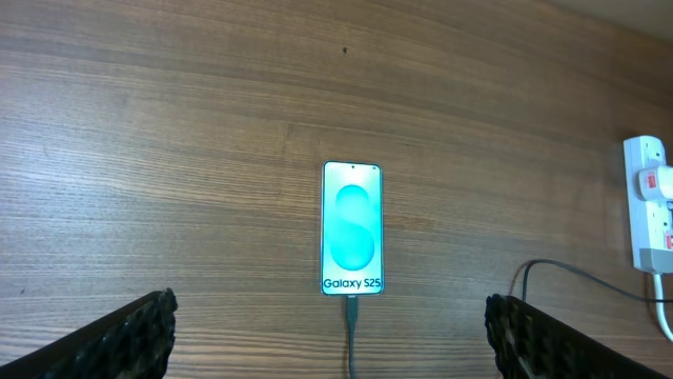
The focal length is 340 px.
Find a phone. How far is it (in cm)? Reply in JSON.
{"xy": [351, 241], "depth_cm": 37.7}
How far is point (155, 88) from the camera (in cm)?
34.9
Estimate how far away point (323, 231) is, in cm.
37.1
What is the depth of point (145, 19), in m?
0.36
